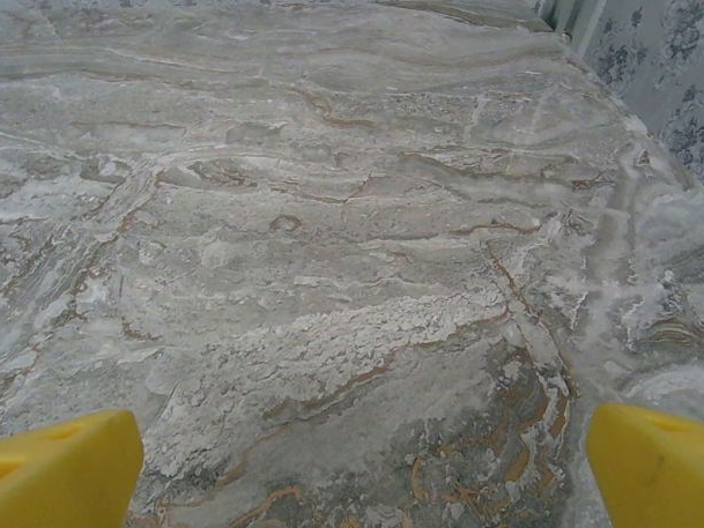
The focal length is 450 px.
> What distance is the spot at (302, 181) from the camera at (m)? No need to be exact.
Around 0.24 meters.
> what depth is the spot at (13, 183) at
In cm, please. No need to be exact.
Around 23 centimeters.
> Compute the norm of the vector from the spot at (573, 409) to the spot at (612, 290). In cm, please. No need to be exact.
Around 6 centimeters.
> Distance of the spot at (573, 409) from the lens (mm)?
Around 164 millimeters.
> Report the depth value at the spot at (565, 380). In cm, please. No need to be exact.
Around 17 centimeters.
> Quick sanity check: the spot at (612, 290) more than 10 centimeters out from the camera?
Yes.
